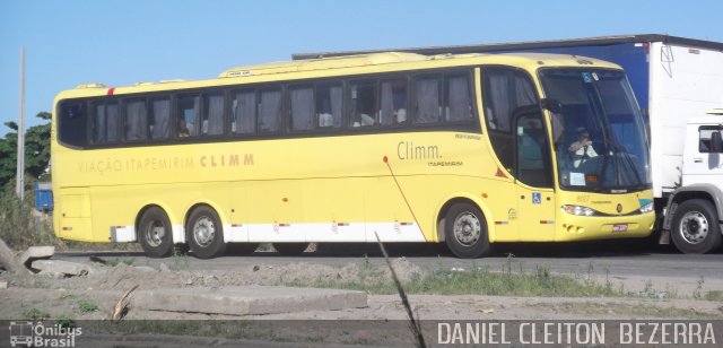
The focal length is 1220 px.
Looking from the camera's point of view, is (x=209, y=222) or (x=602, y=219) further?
(x=209, y=222)

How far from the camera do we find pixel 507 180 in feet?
66.7

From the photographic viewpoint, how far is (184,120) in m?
24.7

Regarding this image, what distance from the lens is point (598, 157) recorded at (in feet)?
66.2

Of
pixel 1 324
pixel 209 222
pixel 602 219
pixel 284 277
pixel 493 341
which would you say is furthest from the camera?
pixel 209 222

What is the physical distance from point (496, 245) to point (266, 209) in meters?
4.49

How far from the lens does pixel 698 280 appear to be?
15617 mm

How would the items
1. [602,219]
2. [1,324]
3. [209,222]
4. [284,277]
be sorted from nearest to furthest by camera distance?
[1,324], [284,277], [602,219], [209,222]

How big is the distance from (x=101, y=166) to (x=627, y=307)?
15.5 metres

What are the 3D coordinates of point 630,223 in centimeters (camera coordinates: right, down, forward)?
(448, 82, 2031)

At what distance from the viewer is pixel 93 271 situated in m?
17.4

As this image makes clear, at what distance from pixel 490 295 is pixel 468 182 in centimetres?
682

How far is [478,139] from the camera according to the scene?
67.5ft

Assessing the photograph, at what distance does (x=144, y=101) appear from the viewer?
992 inches

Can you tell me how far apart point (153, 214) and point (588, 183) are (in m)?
9.58

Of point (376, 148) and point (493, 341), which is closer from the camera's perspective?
point (493, 341)

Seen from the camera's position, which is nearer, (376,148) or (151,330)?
(151,330)

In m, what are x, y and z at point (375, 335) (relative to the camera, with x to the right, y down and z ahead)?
(0.12, 1.42, 10.78)

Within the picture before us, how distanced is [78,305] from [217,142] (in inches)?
419

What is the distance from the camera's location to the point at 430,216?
70.1 feet

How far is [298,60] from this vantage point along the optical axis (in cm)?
2544

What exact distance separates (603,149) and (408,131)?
11.3ft

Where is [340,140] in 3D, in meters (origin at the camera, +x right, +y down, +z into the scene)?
(-0.38, -0.61, 22.36)
